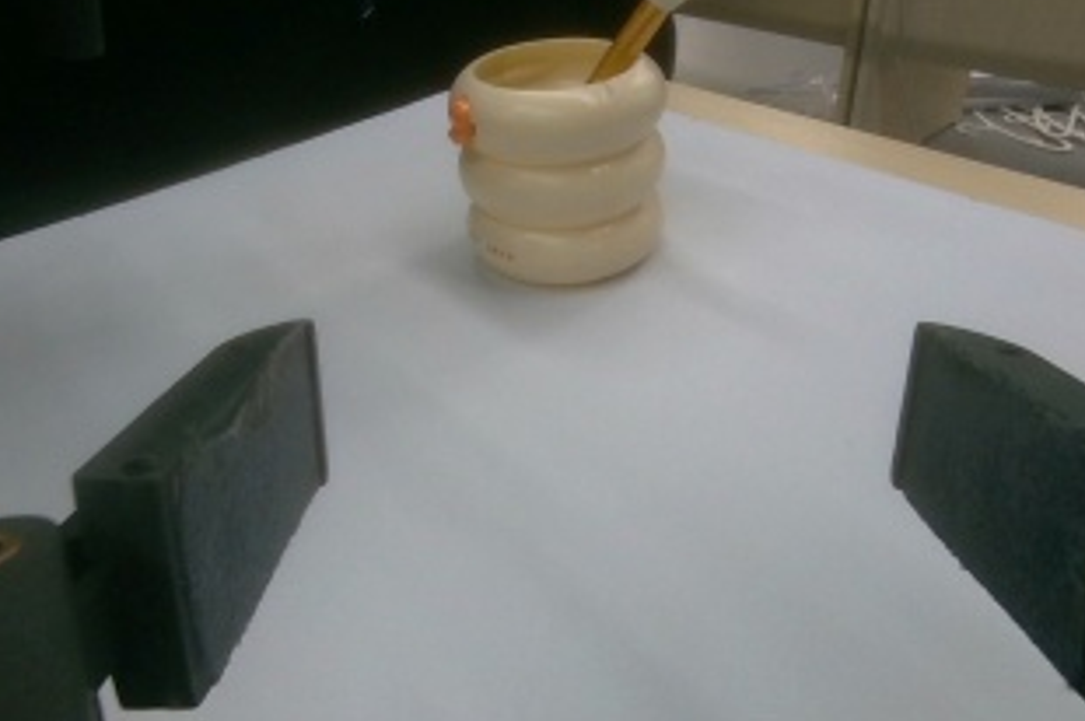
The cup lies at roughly 13 in from the camera.
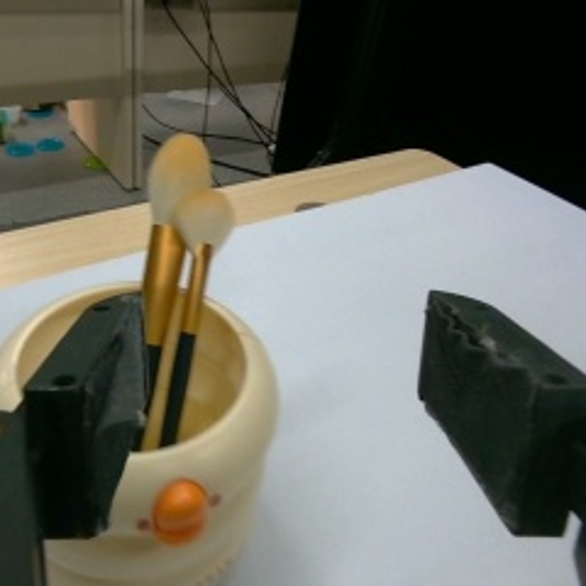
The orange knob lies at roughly 6 in from the camera.
